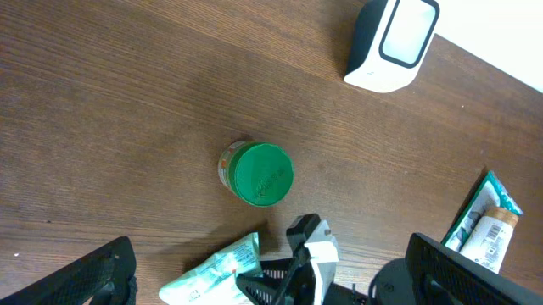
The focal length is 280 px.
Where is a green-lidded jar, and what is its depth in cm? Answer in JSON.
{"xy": [255, 162], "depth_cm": 27.6}
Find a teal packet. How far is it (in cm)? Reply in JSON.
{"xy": [490, 196], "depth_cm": 54.3}
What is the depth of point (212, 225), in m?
0.347
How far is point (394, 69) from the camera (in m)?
0.362
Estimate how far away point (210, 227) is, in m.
0.347
